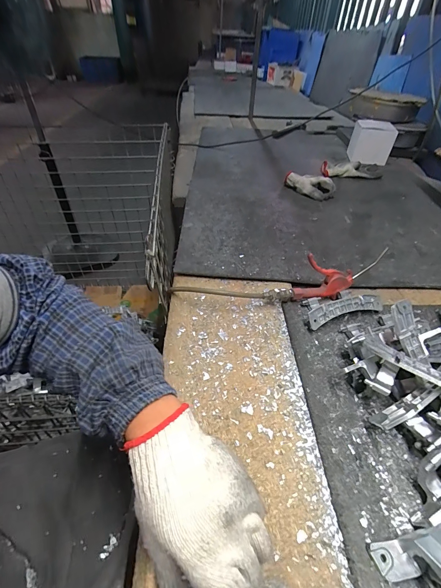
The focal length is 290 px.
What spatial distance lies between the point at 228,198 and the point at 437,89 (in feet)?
2.97

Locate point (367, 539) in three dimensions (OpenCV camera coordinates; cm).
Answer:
(14.4, 24.0, 28.8)

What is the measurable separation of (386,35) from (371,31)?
181 millimetres

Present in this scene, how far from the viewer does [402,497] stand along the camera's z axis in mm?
324

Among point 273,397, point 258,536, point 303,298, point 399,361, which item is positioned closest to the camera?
point 258,536

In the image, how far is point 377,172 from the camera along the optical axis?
102.6 cm

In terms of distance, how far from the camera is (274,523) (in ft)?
0.97

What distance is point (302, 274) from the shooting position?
60.0cm

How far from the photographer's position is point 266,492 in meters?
0.32

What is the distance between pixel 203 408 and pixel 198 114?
5.624 feet

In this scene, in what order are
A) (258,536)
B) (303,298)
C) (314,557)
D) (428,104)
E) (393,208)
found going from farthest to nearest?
(428,104) → (393,208) → (303,298) → (314,557) → (258,536)

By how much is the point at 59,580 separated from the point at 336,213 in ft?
2.84

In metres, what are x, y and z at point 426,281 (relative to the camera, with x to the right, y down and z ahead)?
(0.425, -0.025, 0.607)

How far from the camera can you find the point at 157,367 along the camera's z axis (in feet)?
0.99

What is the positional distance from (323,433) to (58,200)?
127.7 cm

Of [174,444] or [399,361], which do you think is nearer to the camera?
[174,444]

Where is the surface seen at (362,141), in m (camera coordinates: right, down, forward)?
(0.503, -0.543, 1.043)

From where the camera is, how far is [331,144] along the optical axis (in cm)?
129.7

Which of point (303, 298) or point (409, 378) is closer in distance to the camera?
point (409, 378)

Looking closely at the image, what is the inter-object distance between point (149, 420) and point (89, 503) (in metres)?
0.23

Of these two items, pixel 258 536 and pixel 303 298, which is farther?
pixel 303 298

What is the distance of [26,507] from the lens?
0.36 meters

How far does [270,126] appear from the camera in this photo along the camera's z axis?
1556 mm
